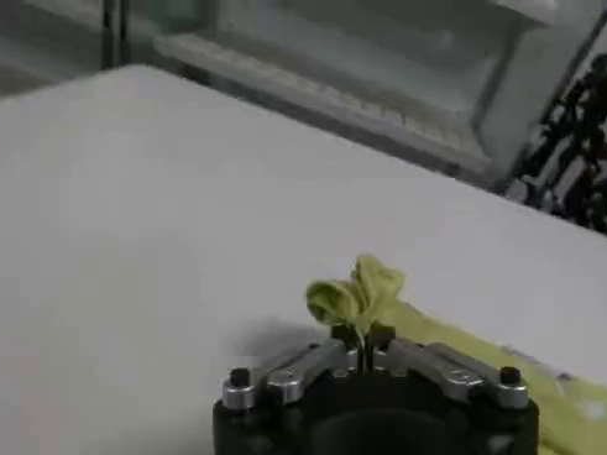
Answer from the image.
The spot at (287, 92) is less than 2100 mm from camera, true?
Yes.

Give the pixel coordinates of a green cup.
Not visible.

Depth check: which is nearer the camera, the spot at (108, 393) or the spot at (73, 87)?
The spot at (108, 393).

How much distance separates the camera from the tabletop near (126, 235)?
305 mm.

